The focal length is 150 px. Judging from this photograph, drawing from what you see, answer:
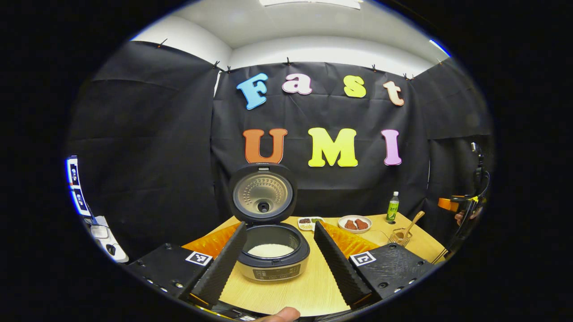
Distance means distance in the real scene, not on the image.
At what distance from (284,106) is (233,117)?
40.2 centimetres

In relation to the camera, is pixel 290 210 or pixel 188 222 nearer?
pixel 290 210

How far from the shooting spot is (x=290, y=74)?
36.92 inches

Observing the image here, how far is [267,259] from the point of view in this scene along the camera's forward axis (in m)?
0.276

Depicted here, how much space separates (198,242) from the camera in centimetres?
8.6

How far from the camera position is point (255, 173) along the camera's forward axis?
1.325ft

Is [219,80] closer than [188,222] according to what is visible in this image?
No

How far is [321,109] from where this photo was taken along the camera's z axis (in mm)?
936

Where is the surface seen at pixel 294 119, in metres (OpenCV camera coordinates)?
(0.059, -0.340, 0.954)

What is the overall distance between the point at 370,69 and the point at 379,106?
0.456 meters

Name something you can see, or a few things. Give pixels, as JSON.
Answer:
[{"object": "dark round rice cooker", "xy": [273, 257]}, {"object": "pale wooden table", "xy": [286, 293]}]

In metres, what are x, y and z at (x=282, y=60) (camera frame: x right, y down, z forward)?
(-0.032, -1.016, 0.937)

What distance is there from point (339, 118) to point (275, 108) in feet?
1.531

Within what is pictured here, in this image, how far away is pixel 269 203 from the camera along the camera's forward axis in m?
0.450

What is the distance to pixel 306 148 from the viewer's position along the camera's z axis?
94.9cm

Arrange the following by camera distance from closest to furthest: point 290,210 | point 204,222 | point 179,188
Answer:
point 290,210
point 179,188
point 204,222

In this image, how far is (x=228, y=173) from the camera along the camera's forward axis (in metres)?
0.965

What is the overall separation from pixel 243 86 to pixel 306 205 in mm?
1150
